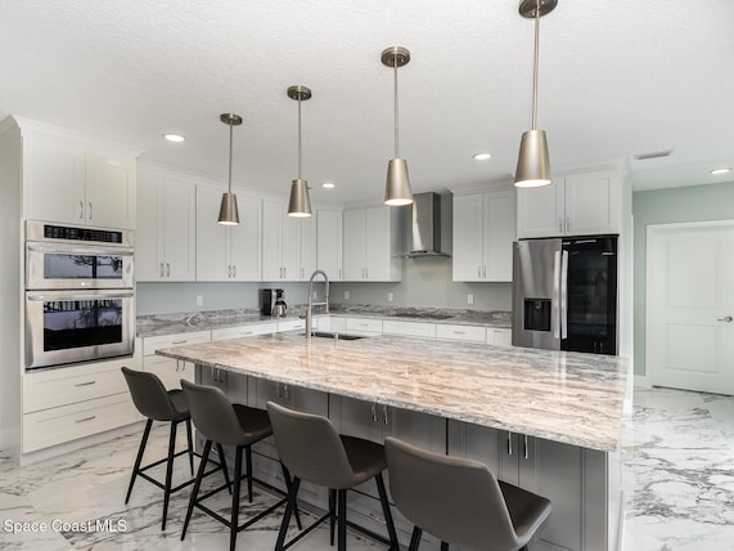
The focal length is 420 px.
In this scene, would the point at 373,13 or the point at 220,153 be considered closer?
the point at 373,13

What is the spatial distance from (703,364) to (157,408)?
5.73 m

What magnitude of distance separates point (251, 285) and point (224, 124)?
2.82 m

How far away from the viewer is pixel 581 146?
3.39 metres

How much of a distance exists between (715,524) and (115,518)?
3.37 meters

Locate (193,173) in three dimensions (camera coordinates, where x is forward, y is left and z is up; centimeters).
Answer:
(435, 182, 107)

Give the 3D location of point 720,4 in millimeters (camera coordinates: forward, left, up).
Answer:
(1660, -1390, 1065)

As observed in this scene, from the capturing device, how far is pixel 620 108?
2.65 meters

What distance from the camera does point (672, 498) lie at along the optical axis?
2625 mm

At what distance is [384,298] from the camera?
5.97m

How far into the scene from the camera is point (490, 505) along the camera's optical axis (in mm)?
1184

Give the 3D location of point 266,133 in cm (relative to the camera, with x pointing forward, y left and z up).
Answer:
(311, 75, 106)

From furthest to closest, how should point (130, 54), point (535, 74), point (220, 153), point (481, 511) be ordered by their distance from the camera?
point (220, 153) > point (130, 54) > point (535, 74) > point (481, 511)

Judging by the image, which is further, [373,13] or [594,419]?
[373,13]

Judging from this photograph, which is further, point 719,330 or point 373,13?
point 719,330

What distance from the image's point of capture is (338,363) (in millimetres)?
2211

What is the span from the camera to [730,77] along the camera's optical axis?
7.37 ft

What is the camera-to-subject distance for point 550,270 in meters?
3.89

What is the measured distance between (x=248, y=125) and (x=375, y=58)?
1254 millimetres

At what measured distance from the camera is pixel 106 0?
1.63 metres

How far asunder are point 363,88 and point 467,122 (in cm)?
89

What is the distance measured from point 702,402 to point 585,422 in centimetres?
446

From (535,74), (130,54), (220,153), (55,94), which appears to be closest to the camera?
(535,74)
